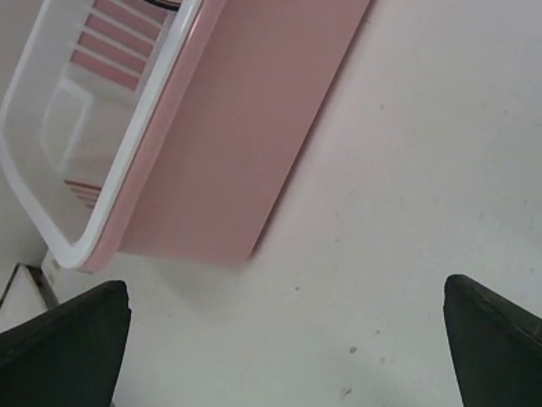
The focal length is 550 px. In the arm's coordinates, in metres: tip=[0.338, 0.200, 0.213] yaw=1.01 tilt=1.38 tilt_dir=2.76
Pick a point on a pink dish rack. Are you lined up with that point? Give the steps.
Pink dish rack: at (153, 126)
Where the gripper would land, going straight down: (539, 372)
Error right in the picture ≈ -0.146 m
Error up in the picture ≈ 0.141 m
Picture right, in the arm's axes = (cos(yaw), sin(yaw)) = (cos(1.01), sin(1.01)) = (0.532, 0.847)
Picture up, in the arm's axes = (-sin(yaw), cos(yaw)) = (-0.847, 0.532)
Move = error right * picture right + error up * picture up = -0.146 * (0.532, 0.847) + 0.141 * (-0.847, 0.532) = (-0.197, -0.049) m
New position = tip + move = (0.338, 0.200) + (-0.197, -0.049) = (0.141, 0.151) m
Length of the move = sqrt((-0.197)^2 + (-0.049)^2) = 0.203 m
Lined up (within 0.02 m)? 0.203 >= 0.02, so no
